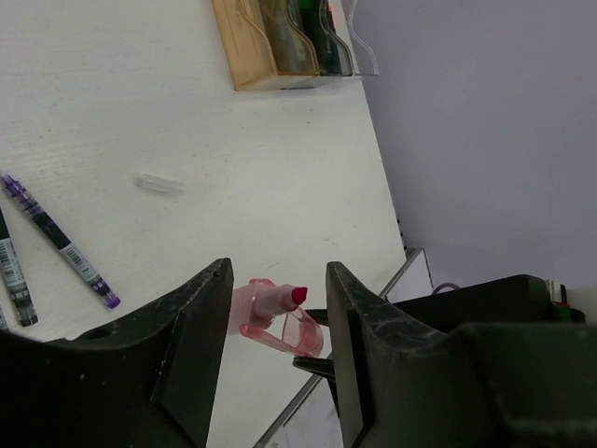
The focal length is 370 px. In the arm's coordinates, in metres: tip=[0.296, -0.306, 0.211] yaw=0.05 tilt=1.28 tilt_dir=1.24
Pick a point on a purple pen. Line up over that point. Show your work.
Purple pen: at (69, 251)
Where the gripper would land: (86, 283)
Error right in the image: about -0.015 m
Error up in the image: about 0.022 m
Image right, in the arm's axes = (cos(yaw), sin(yaw)) = (cos(0.05), sin(0.05)) = (0.999, 0.050)
Image up, in the arm's axes = (-sin(yaw), cos(yaw)) = (-0.050, 0.999)
Move = error right * image right + error up * image up = -0.015 * (0.999, 0.050) + 0.022 * (-0.050, 0.999) = (-0.016, 0.021) m
Target = tip + move = (0.296, -0.306) + (-0.016, 0.021) = (0.280, -0.285) m
Distance to move = sqrt((-0.016)^2 + 0.021^2) = 0.026 m
Lined up before the move (within 0.02 m)? 0.026 >= 0.02, so no
